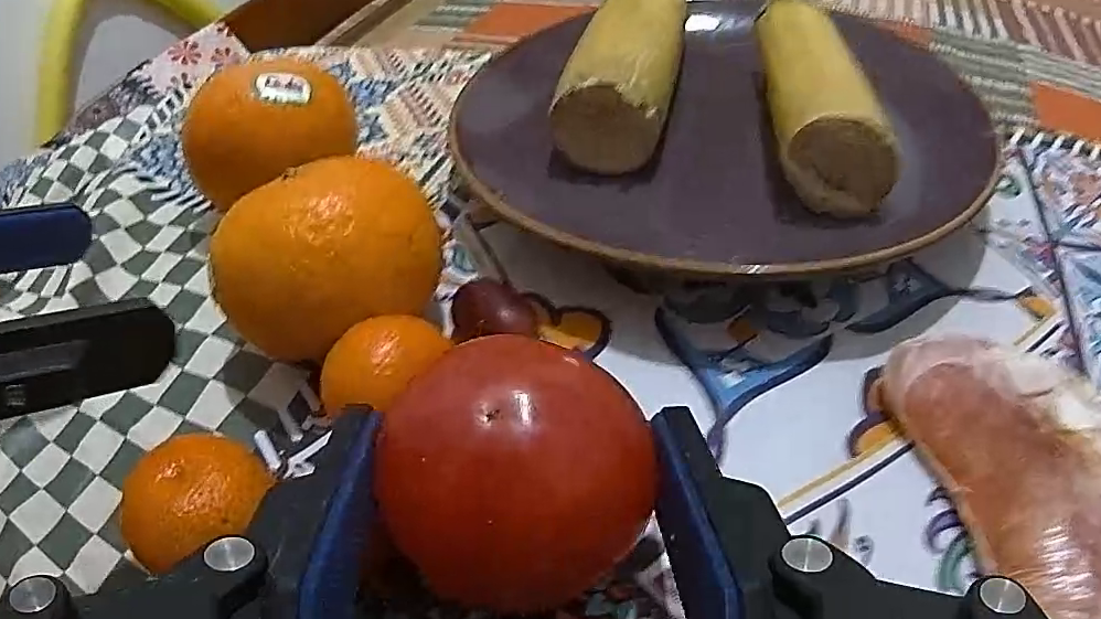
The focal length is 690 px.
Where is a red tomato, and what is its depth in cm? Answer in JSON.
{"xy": [515, 471], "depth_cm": 9.5}
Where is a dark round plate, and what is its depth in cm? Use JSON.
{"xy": [711, 207], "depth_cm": 20.4}
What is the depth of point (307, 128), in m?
0.224
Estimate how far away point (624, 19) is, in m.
0.239
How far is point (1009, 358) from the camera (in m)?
0.127
